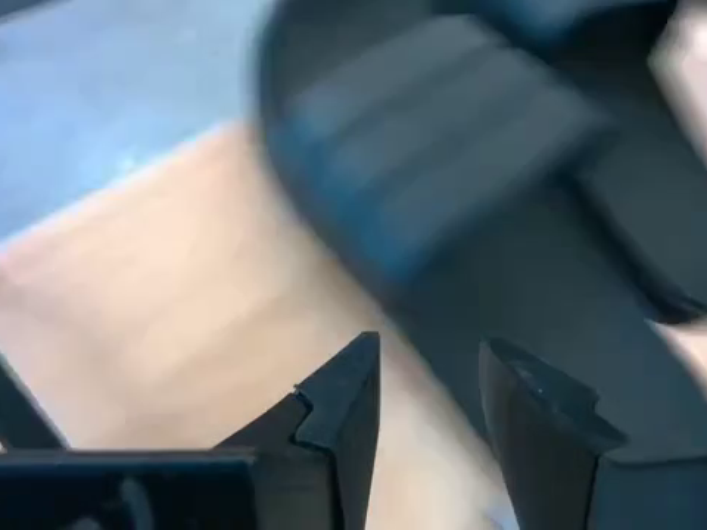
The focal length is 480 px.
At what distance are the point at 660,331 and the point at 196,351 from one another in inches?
7.12

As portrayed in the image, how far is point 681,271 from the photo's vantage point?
0.624 ft

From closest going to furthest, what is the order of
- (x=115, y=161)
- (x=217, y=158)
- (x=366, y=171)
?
(x=366, y=171) → (x=217, y=158) → (x=115, y=161)

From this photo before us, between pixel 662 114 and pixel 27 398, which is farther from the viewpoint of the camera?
pixel 662 114

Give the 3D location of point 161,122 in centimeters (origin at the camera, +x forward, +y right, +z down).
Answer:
(124.2, -48.3, -35.9)

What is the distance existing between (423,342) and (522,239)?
5.7 centimetres

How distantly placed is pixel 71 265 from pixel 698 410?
24.4cm

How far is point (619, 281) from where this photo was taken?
18.6 centimetres

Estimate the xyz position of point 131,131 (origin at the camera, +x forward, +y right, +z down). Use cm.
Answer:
(122.0, -54.6, -33.0)

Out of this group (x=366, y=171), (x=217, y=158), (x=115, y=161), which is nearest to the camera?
(x=366, y=171)

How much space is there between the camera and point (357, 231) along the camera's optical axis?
0.159m

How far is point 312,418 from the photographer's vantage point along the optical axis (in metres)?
0.066

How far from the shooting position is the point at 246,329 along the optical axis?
7.18 inches

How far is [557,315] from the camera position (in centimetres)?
17.8

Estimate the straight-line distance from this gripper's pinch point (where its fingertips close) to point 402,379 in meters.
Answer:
0.083

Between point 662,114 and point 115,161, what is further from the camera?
point 115,161

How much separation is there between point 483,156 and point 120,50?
55.73 inches

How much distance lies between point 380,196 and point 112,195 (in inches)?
4.26

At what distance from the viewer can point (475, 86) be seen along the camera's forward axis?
0.167 m

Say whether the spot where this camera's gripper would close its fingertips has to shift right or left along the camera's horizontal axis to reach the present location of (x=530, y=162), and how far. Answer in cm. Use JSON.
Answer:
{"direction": "right", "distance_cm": 4.1}

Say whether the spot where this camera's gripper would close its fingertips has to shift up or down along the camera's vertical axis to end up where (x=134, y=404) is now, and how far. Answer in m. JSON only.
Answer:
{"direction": "down", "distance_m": 0.028}

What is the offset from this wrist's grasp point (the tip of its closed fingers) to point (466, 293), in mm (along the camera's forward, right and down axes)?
(68, 24, -9)

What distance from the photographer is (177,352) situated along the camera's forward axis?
0.579 feet

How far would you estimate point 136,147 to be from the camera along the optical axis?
1.208 meters

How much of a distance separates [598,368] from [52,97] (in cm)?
140.2

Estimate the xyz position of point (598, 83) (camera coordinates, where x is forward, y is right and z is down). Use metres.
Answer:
(0.218, 0.117, -0.086)

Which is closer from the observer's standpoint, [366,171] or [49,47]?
[366,171]
